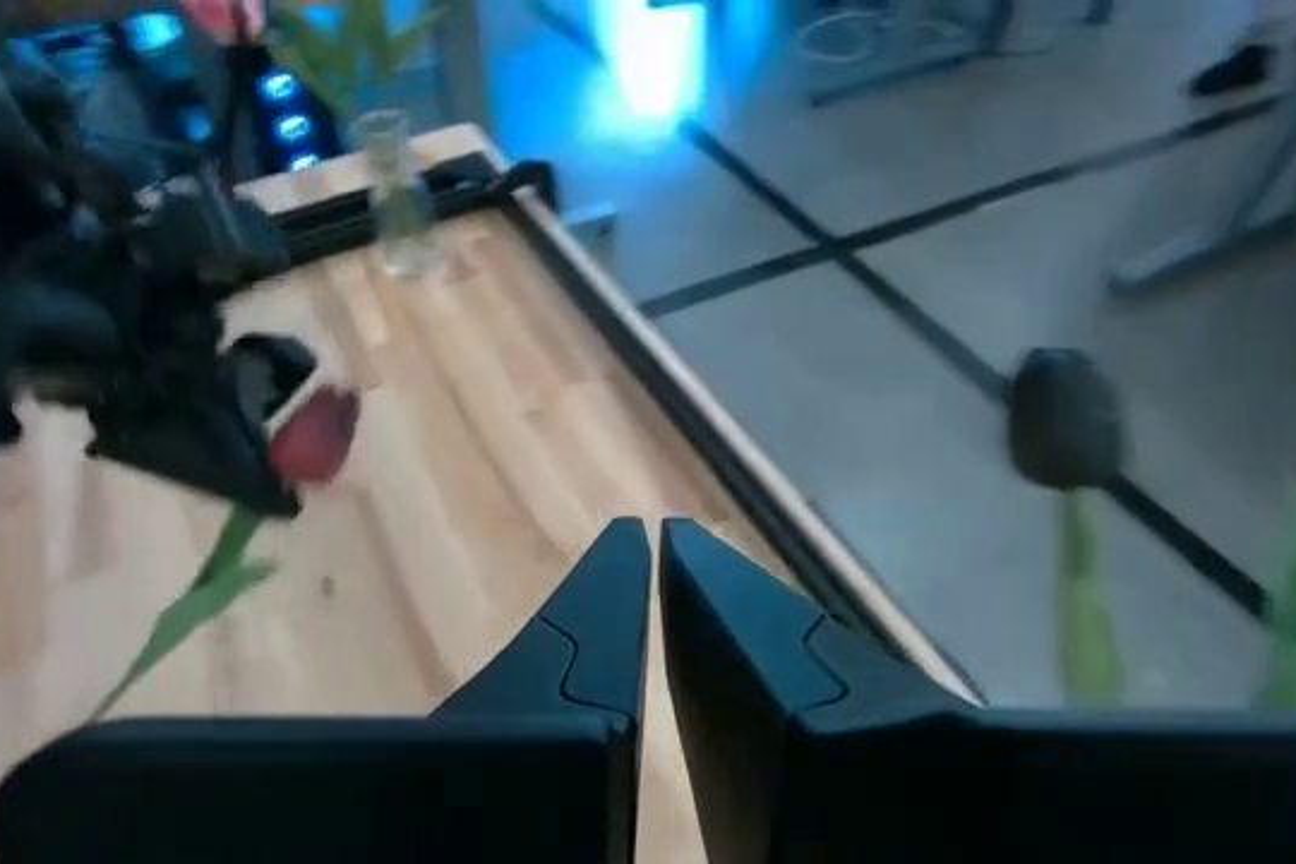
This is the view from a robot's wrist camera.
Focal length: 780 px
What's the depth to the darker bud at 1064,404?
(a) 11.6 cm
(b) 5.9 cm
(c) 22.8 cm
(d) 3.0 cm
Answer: c
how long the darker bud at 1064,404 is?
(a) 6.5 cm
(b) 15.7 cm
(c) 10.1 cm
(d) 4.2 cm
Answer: d
